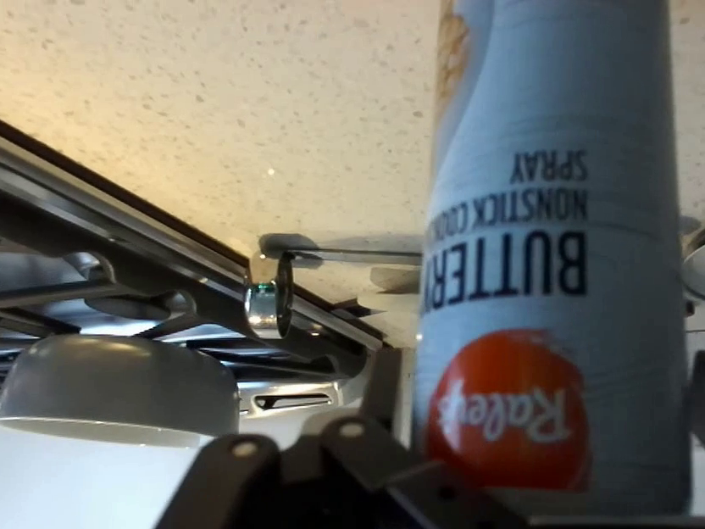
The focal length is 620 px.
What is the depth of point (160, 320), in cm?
42.7
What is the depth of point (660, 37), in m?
0.133
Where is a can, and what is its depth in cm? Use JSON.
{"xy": [549, 412], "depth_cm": 10.8}
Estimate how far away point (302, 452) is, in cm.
11.8
